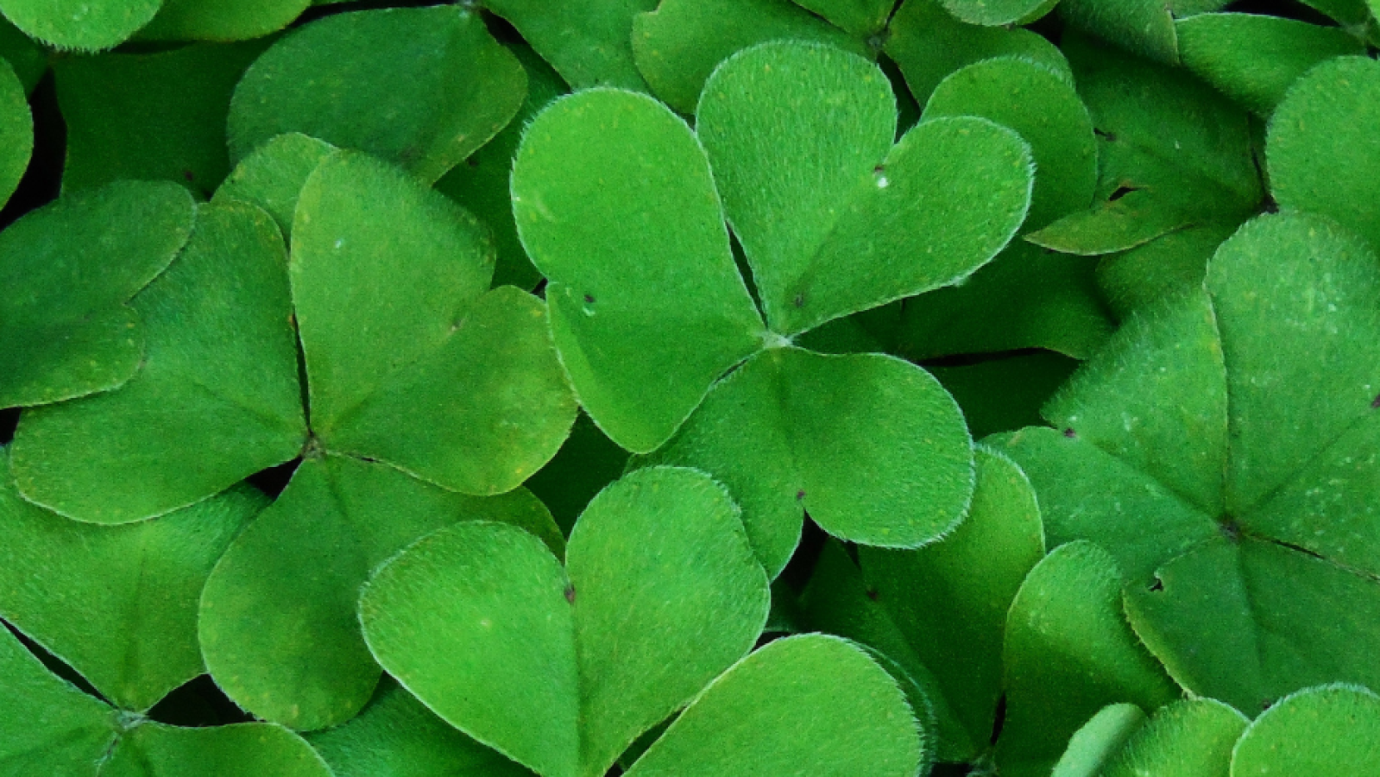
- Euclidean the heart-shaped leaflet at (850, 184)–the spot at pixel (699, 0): 1.8 centimeters
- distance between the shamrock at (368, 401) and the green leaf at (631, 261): 1.9 centimeters
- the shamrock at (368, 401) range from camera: 10.8 centimeters
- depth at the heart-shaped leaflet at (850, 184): 10.8 centimeters
